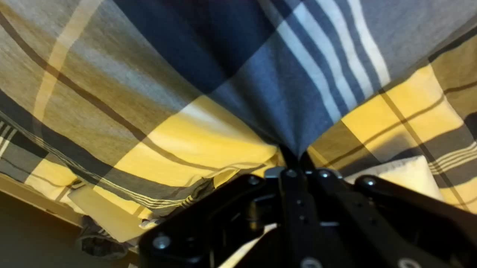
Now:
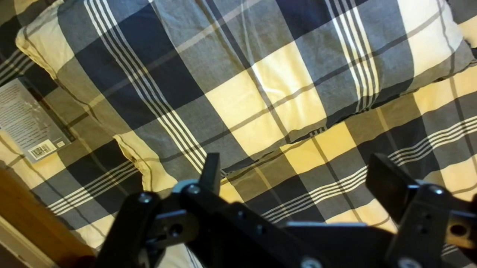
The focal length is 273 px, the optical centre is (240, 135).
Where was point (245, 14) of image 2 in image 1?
out of view
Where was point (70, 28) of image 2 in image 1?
out of view
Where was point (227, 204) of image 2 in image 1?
on the gripper
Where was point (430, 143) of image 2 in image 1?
out of view
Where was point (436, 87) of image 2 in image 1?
out of view
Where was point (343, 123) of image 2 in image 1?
out of view
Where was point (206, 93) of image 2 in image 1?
out of view
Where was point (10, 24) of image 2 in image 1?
out of view
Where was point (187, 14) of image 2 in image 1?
out of view
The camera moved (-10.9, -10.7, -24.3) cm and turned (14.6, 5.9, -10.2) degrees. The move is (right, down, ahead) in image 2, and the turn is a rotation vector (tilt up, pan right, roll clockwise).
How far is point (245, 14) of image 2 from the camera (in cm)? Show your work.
Match in image 1: out of view, so can't triangulate
Depth ≈ 38.6 cm
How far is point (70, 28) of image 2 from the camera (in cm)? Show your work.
Match in image 1: out of view, so can't triangulate
Depth ≈ 43.2 cm
